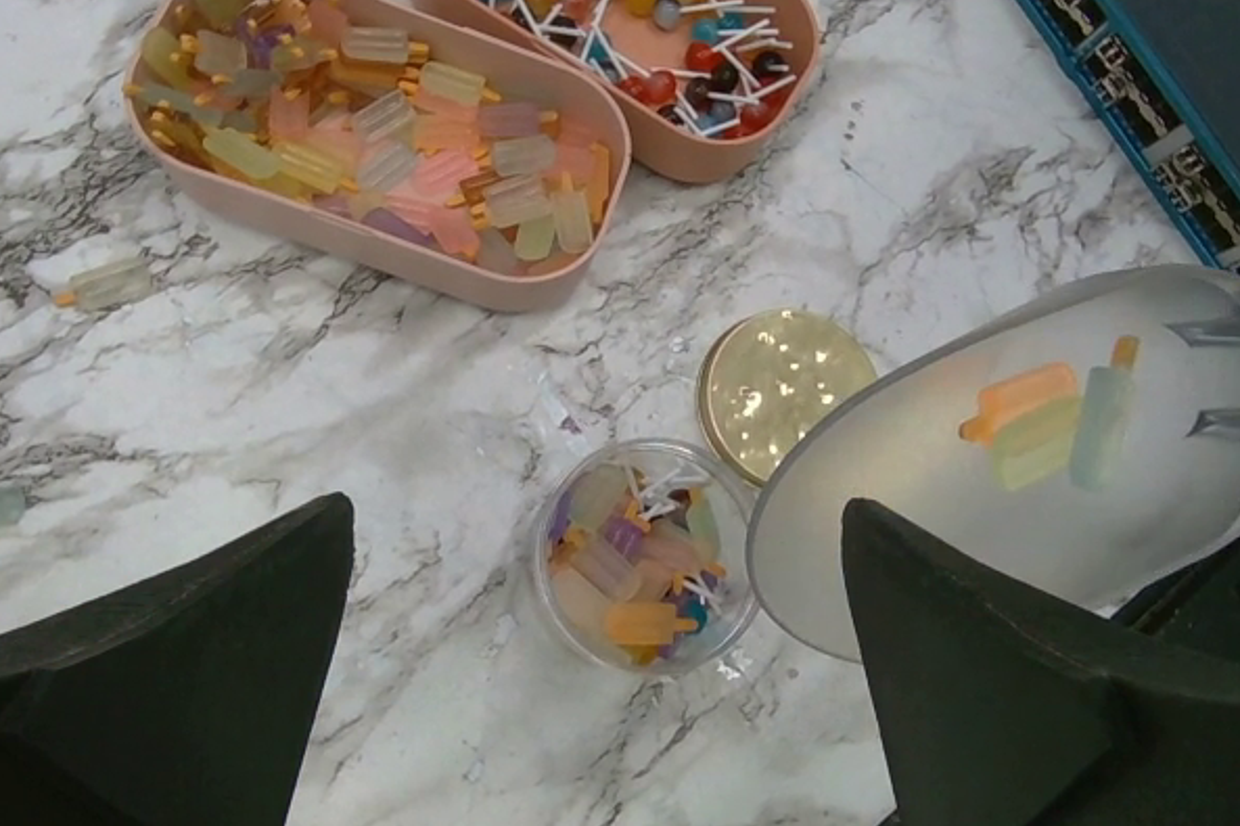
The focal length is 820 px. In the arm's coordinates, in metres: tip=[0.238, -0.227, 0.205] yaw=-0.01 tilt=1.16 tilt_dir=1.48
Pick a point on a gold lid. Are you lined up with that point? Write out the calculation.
Gold lid: at (783, 389)
Spot straight below the gripper: (532, 580)
Gap right in the image ≈ 0.109 m
Gap up in the image ≈ 0.087 m
Image right, in the arm's axes = (cos(yaw), sin(yaw)) = (cos(-0.01), sin(-0.01)) = (1.000, -0.010)
Image up, in the arm's axes = (-sin(yaw), cos(yaw)) = (0.010, 1.000)
Move = gap right × image right + gap up × image up = 0.109 × (1.000, -0.010) + 0.087 × (0.010, 1.000) = (0.110, 0.086) m
Target = tip + move = (0.238, -0.227) + (0.110, 0.086) = (0.348, -0.141) m
Length of the move = √(0.110² + 0.086²) = 0.140 m
Lined up (within 0.02 m)? 0.140 ≥ 0.02, so no
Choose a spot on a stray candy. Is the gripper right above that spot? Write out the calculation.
Stray candy: at (109, 283)
Spot straight below the gripper: (532, 580)
Gap right in the image ≈ -0.170 m
Gap up in the image ≈ 0.115 m
Image right, in the arm's axes = (cos(yaw), sin(yaw)) = (cos(-0.01), sin(-0.01)) = (1.000, -0.010)
Image up, in the arm's axes = (-sin(yaw), cos(yaw)) = (0.010, 1.000)
Move = gap right × image right + gap up × image up = -0.170 × (1.000, -0.010) + 0.115 × (0.010, 1.000) = (-0.169, 0.117) m
Target = tip + move = (0.238, -0.227) + (-0.169, 0.117) = (0.069, -0.110) m
Length of the move = √((-0.169)² + 0.117²) = 0.206 m
Lined up (within 0.02 m)? 0.206 ≥ 0.02, so no
